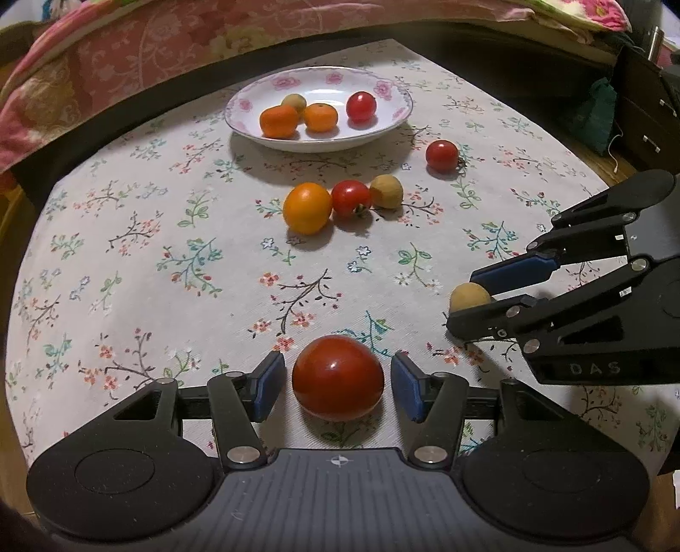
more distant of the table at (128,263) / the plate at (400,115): plate
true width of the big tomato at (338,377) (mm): 40
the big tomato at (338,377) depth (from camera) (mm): 124
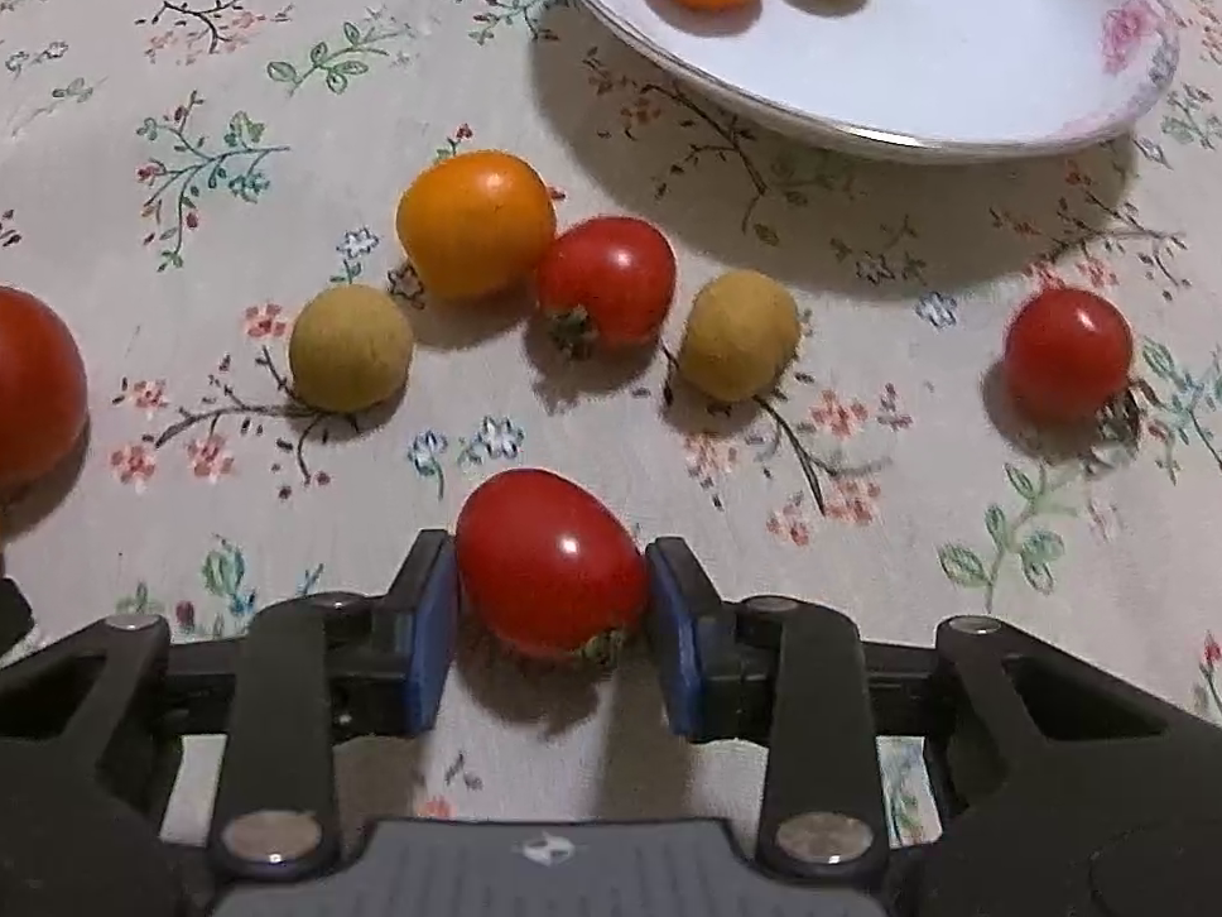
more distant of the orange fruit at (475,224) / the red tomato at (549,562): orange fruit
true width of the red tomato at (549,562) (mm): 31
